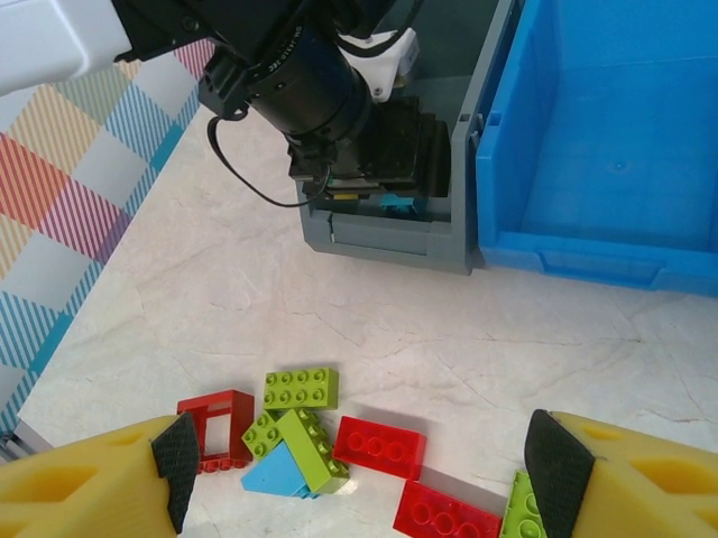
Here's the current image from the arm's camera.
In a horizontally flipped copy of this photo, is the lime brick located at column 325, row 473 to the right or left of the green square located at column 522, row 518?
Right.
To place a cup beside the green square on the side away from the lime brick located at column 325, row 473, should it go left or right of the green square in the image?
Right.
